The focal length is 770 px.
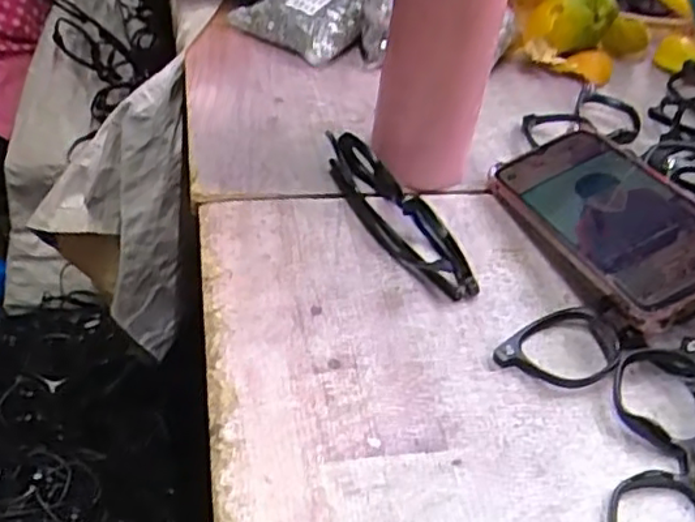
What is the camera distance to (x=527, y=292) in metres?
0.437

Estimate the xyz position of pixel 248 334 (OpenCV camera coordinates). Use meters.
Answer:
(-0.051, 0.038, 0.396)

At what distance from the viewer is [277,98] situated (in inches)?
22.19

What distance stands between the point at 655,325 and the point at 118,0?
82.5 centimetres

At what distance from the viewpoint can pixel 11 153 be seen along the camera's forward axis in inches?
31.57

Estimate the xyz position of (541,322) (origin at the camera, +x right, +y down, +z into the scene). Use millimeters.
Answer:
(105, 34, 418)

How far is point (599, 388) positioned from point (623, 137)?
0.247 m

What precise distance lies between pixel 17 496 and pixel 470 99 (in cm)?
54.8

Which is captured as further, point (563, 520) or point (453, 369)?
point (453, 369)

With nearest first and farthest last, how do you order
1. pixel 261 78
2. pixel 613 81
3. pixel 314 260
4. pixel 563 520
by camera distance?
pixel 563 520
pixel 314 260
pixel 261 78
pixel 613 81

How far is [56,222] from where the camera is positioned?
59.8cm

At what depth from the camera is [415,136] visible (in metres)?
0.498

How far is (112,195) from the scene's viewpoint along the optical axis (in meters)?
0.626

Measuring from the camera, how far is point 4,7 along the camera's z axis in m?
0.768

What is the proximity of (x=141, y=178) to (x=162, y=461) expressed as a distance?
0.327 m

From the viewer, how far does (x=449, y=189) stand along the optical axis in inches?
20.00

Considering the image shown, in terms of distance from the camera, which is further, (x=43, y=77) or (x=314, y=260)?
(x=43, y=77)

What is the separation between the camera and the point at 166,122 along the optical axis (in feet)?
2.042

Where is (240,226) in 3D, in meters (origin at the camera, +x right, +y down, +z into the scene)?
(-0.064, -0.021, 0.459)

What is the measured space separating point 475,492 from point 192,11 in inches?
18.09

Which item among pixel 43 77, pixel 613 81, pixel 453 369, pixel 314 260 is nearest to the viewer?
pixel 453 369

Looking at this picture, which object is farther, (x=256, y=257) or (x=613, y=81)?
(x=613, y=81)

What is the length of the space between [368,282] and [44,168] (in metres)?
0.490
